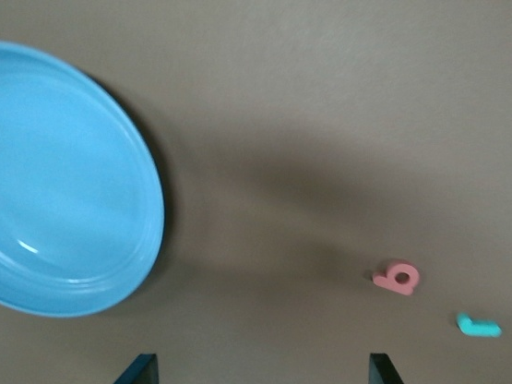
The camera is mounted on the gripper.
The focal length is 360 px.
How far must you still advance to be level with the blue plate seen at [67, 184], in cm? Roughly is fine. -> About 11 centimetres, forward only.
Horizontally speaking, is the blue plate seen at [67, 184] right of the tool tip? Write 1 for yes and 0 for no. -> 0
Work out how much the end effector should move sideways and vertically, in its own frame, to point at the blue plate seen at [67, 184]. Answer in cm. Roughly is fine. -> Move the gripper 16 centimetres left and 8 centimetres up.
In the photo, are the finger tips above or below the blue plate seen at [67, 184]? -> In the photo, the finger tips are below the blue plate seen at [67, 184].
